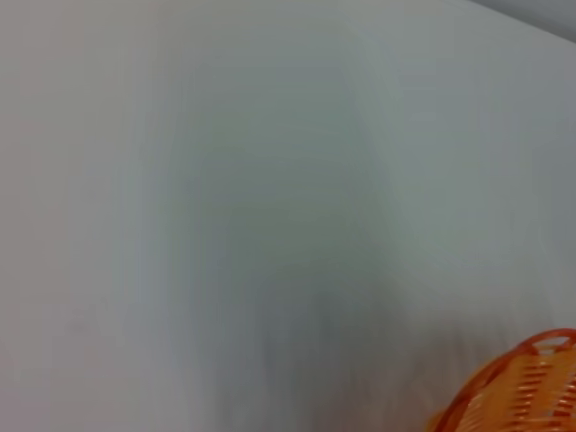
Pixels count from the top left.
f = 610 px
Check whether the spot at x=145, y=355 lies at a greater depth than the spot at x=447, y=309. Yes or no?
No
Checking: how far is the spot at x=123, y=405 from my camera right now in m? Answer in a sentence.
From the look of it, the spot at x=123, y=405 is 0.192 m from the camera.
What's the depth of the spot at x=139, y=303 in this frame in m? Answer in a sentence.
Relative to the camera, the spot at x=139, y=303 sits at a depth of 0.210 m.
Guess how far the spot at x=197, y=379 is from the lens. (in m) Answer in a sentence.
The distance from the camera to the spot at x=197, y=379 is 0.209 m.
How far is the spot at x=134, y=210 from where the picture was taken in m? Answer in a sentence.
The distance between the lens and the spot at x=134, y=210 is 0.225 m.
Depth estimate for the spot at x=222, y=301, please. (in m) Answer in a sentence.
The spot at x=222, y=301 appears at a camera distance of 0.228 m.
